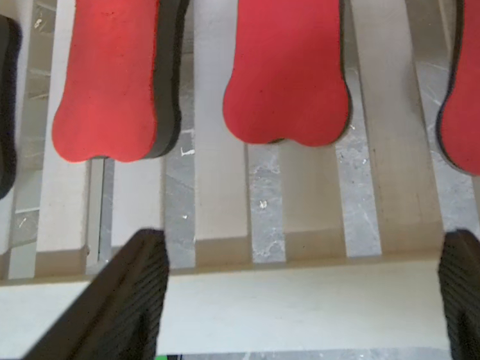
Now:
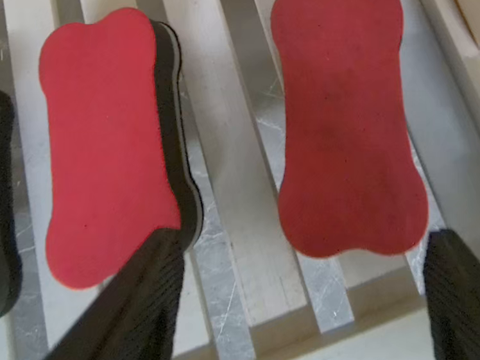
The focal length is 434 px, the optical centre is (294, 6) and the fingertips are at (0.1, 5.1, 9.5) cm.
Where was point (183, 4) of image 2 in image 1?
out of view
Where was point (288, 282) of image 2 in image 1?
[424, 197]
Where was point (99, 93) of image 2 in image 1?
out of view
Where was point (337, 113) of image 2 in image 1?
out of view
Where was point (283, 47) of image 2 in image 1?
out of view
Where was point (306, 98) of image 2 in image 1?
out of view
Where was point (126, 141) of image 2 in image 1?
[307, 29]
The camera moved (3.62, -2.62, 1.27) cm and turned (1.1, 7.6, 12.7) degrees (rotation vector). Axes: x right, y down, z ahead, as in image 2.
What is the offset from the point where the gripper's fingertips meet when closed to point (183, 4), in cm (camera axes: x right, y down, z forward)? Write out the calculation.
Match in image 1: out of view, so can't triangulate
Estimated depth ≈ 15.6 cm
Right of the camera = (x − centre x) × depth / focal length = (183 − 294) × 15.6 / 434 = -4.0 cm
Down from the camera = (y − centre y) × depth / focal length = (4 − 6) × 15.6 / 434 = -0.1 cm
Offset = (right, down, depth) − fingertips = (-4.0, -0.1, 15.6) − (0.1, 5.1, 9.5) = (-4.1, -5.2, 6.1) cm
Would closing now pinch that exact spot? no
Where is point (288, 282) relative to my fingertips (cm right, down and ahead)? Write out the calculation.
Match in image 1: (424, 197)
Lens distortion: small
Corrected for the turn = (424, 197) rotated by (-1.1, -7.6, -12.7) degrees = (403, 174)
Parallax in x = 403 − 288 = 115 px
Pixels from centre = 403 − 294 = 109 px
Depth = (focal length × move right − pixels from centre × move ahead) / parallax = (434 × 3.62 − 109 × 1.27) / 115 = (1571.08 − 138.43) / 115 = 1432.65 / 115 = 12.5 cm
Right of the camera ≈ -0.2 cm
Down from the camera ≈ 7.5 cm
Offset = (right, down, depth) − fingertips = (-0.2, 7.5, 12.5) − (0.1, 5.1, 9.5) = (-0.3, 2.4, 3.0) cm
Would closing now pinch that exact spot? no
